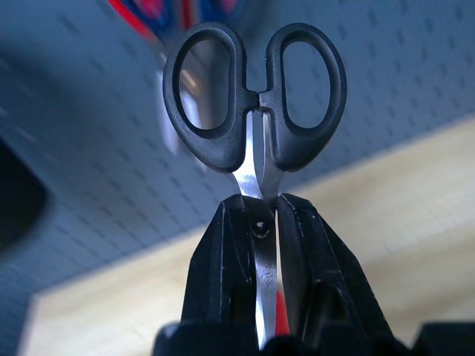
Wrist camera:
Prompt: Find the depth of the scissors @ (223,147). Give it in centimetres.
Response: 9.1 cm

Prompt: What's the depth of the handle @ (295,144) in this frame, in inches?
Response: 3.5 in

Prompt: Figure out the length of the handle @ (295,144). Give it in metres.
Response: 0.047 m

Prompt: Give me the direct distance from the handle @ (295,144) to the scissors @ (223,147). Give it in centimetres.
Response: 2.2 cm

